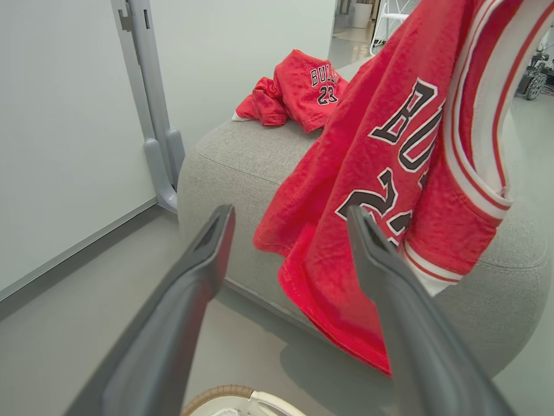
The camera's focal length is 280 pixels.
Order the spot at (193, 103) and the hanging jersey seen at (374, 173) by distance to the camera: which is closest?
the hanging jersey seen at (374, 173)
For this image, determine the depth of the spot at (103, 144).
58.0 cm
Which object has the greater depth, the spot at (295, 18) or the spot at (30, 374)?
the spot at (295, 18)
